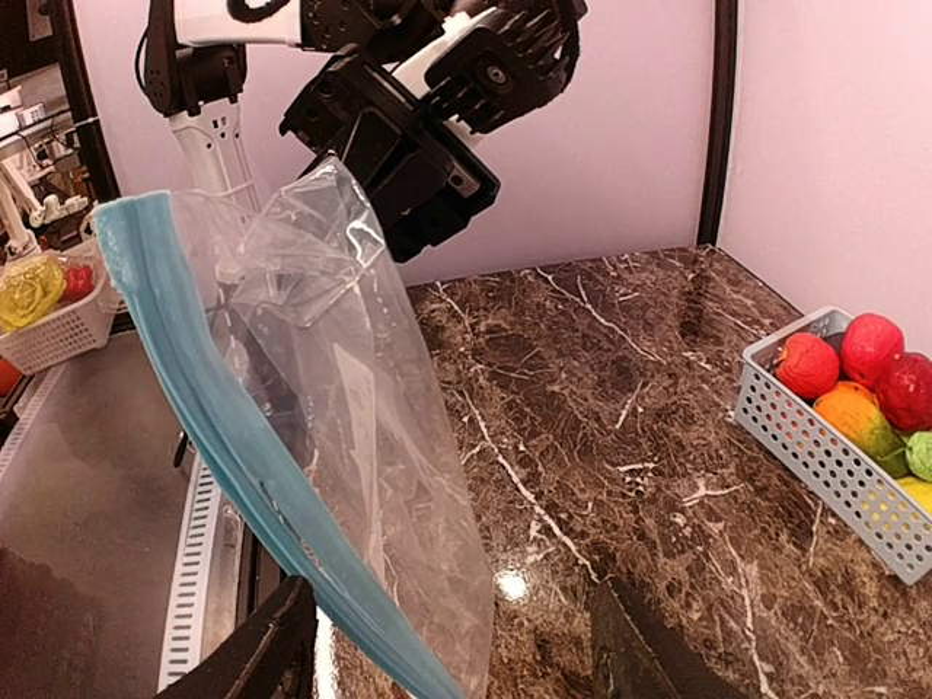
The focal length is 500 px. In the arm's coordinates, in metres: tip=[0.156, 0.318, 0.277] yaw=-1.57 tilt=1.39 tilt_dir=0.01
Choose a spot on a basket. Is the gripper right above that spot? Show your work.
Basket: pixel (859, 491)
Where the gripper would land: below the picture
Gap right in the picture ≈ 0.342 m
Gap up in the picture ≈ 0.145 m
Picture right, in the arm's axes = (cos(yaw), sin(yaw)) = (cos(-1.57), sin(-1.57)) = (0.001, -1.000)
Picture up, in the arm's axes = (-sin(yaw), cos(yaw)) = (1.000, 0.001)
Move = gap right × picture right + gap up × picture up = 0.342 × (0.001, -1.000) + 0.145 × (1.000, 0.001) = (0.145, -0.342) m
New position = tip + move = (0.156, 0.318) + (0.145, -0.342) = (0.301, -0.024) m
Distance to move = √(0.145² + (-0.342)²) = 0.371 m
Lined up (within 0.02 m)? 0.371 ≥ 0.02, so no
